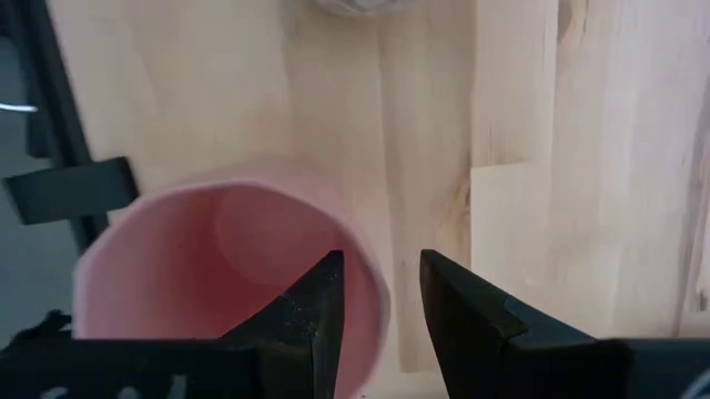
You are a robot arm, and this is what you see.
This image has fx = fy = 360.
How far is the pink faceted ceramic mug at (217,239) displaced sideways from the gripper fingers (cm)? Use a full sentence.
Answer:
Laterally, the pink faceted ceramic mug at (217,239) lies away from the gripper tips by 8.2 centimeters left.
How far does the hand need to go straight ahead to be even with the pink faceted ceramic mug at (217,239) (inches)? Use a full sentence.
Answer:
The pink faceted ceramic mug at (217,239) lies ahead of the gripper tips, along the gripper axis, by 3.0 inches.
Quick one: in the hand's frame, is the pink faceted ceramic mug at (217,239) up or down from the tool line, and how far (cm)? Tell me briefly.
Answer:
It's 3.1 centimeters down in the gripper's frame.
